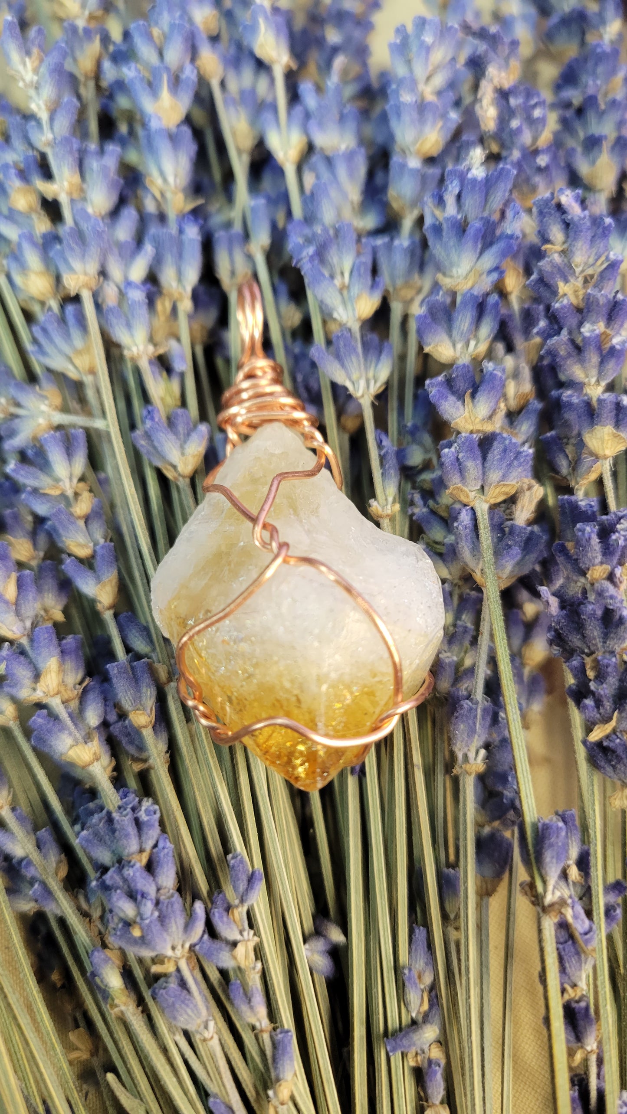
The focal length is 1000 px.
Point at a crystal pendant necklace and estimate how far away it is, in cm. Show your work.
Location: (295, 589)
Edge pixels: (241, 291), (330, 776)
Size in the image = √((330 - 241)² + (776 - 291)²) = 493 px
Physical size ≈ 5.1 cm
Distance from the camera = focal length · physical size / size in the image = 1000 · 5.1 / 493 = 10.3 cm
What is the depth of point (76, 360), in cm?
12.6
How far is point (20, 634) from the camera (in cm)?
11.4
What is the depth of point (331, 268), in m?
0.123
